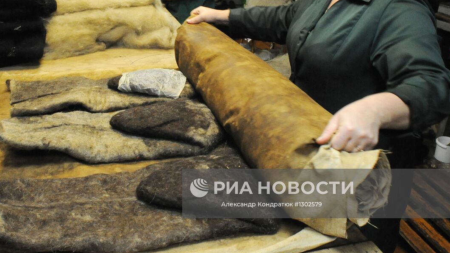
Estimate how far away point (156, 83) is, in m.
1.604
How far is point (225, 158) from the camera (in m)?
1.045
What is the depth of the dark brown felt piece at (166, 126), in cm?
131.1
